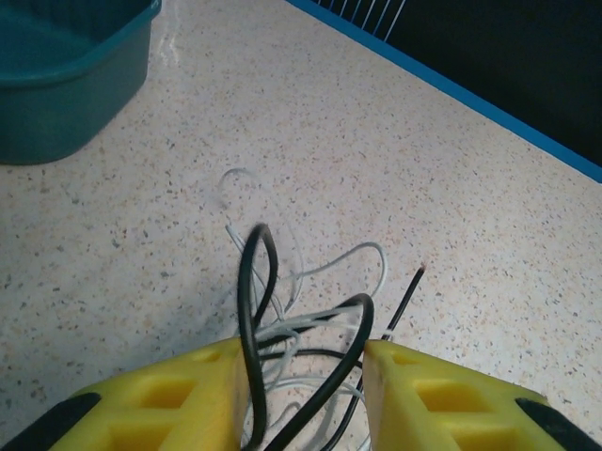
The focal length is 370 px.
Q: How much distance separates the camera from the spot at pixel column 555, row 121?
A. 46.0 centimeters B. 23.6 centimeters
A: A.
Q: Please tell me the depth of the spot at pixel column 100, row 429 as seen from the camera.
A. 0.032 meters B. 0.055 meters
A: B.
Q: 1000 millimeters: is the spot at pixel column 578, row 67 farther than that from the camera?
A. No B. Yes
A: A.
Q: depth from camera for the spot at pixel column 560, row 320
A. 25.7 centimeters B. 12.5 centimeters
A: A.
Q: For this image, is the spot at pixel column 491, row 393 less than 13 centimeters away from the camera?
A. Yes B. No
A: A.
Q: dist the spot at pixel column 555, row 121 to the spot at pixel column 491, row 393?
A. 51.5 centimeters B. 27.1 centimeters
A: A.
